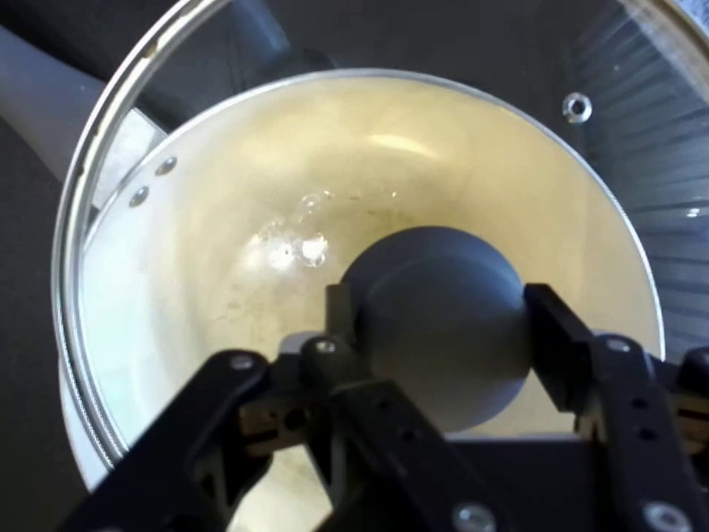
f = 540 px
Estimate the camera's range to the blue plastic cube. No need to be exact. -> This photo doesn't show any blue plastic cube.
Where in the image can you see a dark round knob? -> (442, 333)
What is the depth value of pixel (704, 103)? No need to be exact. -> Pixel (704, 103) sits about 0.20m away.
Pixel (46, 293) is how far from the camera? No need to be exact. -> 0.30m, roughly.
